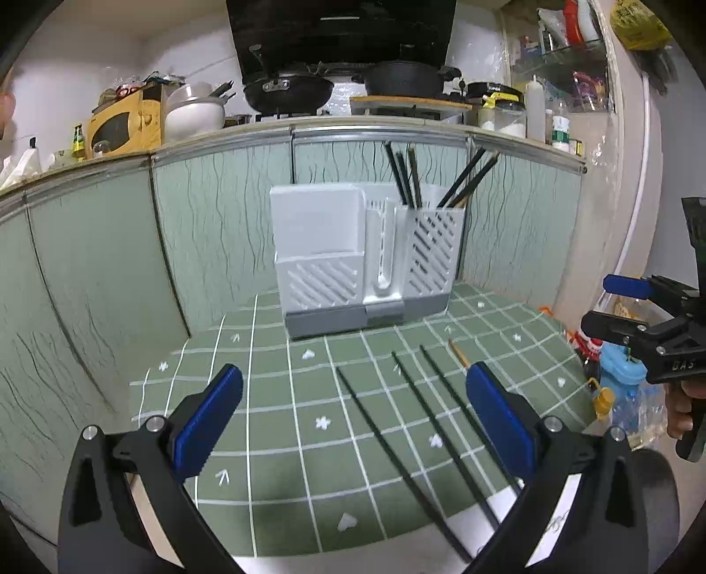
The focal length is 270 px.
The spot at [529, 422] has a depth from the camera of 0.064 m.
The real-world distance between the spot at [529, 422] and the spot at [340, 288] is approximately 0.278 m.
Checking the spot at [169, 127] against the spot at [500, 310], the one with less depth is the spot at [500, 310].
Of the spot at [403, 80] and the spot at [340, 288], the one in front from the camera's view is the spot at [340, 288].
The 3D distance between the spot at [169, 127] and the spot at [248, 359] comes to 0.706 m.
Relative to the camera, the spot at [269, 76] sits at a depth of 0.587 m.
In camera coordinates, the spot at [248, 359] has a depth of 0.308 m.
